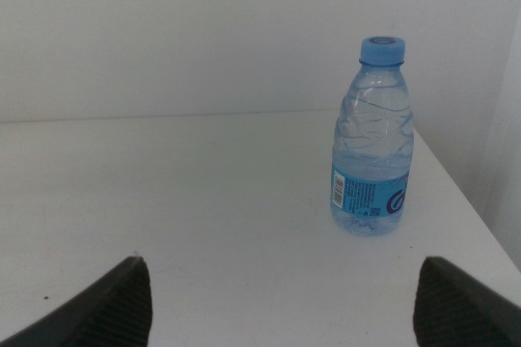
How much does the wrist need to advance for the fingertips to be even with the blue cap at (382, 53)? Looks like 22.2 cm.
How far do I shift left or right to line up with the blue cap at (382, 53)? Should be 8.0 cm to the right.
From the gripper's perspective, how far above or below its aim is the blue cap at (382, 53)? Jog 4.6 cm up.
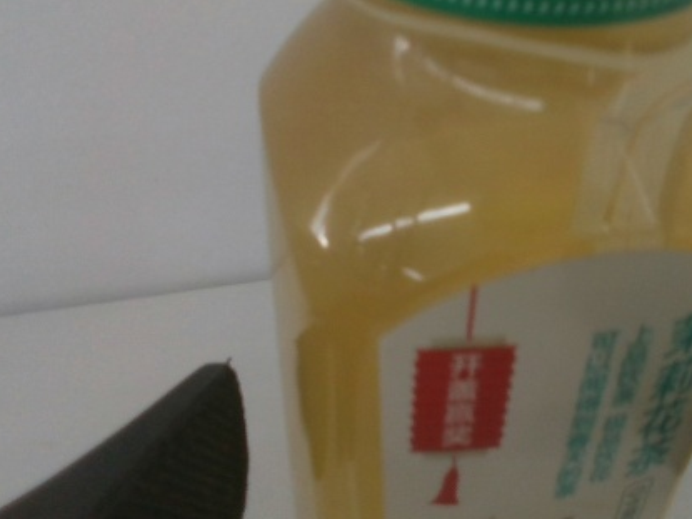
How much does the wrist need to advance for the fingertips to be even with the bottle at (516, 254)? Looks like 12.5 cm.
How far do I shift left or right to line up with the bottle at (516, 254)? Should be 1.8 cm to the right.
